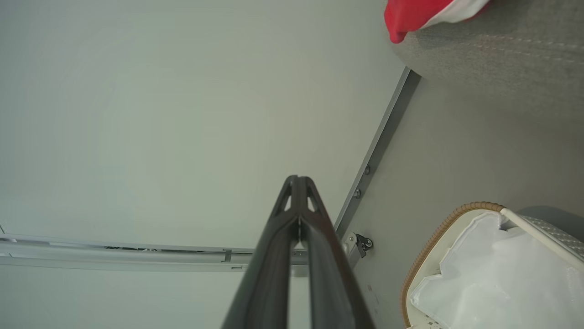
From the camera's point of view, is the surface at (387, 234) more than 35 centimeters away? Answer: Yep.
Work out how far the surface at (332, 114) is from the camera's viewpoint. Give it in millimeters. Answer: 660
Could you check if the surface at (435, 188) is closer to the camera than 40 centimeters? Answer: Nope.
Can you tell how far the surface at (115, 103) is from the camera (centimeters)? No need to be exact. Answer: 55
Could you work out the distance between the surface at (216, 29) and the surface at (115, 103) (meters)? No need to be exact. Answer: 0.31
